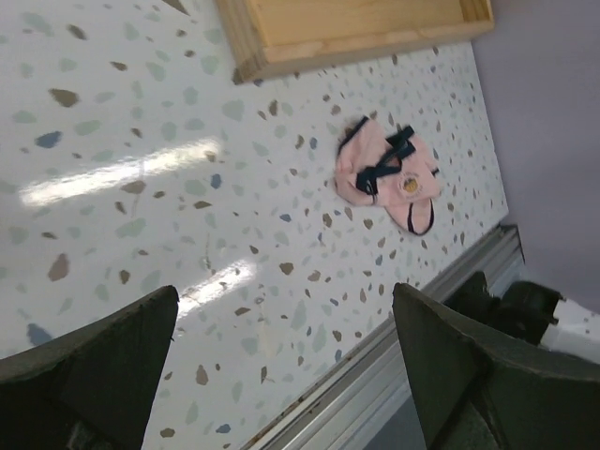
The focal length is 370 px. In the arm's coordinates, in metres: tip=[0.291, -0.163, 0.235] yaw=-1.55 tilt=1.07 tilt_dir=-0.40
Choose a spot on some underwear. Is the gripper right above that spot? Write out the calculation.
Underwear: at (384, 172)
Going straight down, the gripper lands at: (142, 272)
Gap right in the image ≈ 0.306 m
Gap up in the image ≈ 0.134 m
Image right, in the arm's axes = (cos(yaw), sin(yaw)) = (cos(-1.55), sin(-1.55)) = (0.021, -1.000)
Image up, in the arm's axes = (-sin(yaw), cos(yaw)) = (1.000, 0.021)
Move = gap right * image right + gap up * image up = 0.306 * (0.021, -1.000) + 0.134 * (1.000, 0.021) = (0.140, -0.303) m
Target = tip + move = (0.291, -0.163) + (0.140, -0.303) = (0.431, -0.466) m
Length of the move = sqrt(0.140^2 + (-0.303)^2) = 0.334 m
Lined up (within 0.02 m)? 0.334 >= 0.02, so no
